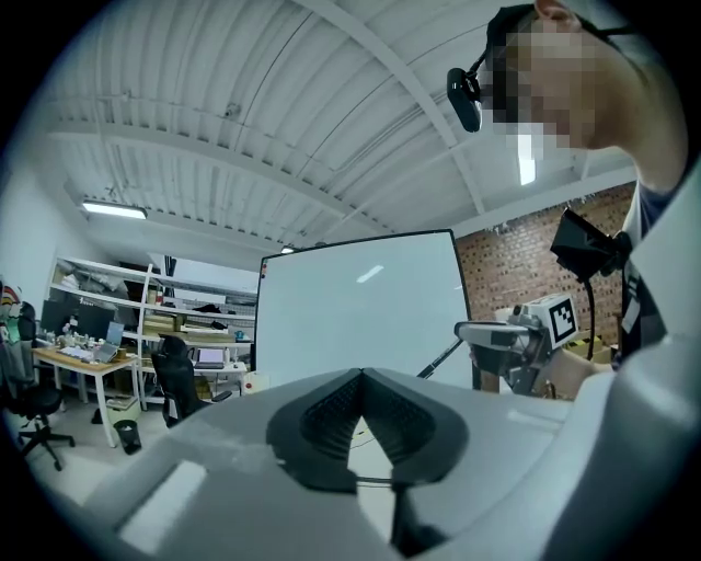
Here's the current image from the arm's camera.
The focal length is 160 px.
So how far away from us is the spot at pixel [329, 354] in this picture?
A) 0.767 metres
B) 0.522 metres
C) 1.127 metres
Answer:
A)
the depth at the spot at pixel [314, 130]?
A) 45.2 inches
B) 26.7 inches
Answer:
A)
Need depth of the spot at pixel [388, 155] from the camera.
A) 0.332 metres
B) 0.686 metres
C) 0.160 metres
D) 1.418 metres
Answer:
D)
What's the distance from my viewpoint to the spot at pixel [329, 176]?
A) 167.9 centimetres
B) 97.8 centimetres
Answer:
A)
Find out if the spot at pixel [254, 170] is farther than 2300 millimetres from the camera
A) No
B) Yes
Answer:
A)
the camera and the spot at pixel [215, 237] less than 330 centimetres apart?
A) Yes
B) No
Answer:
A)
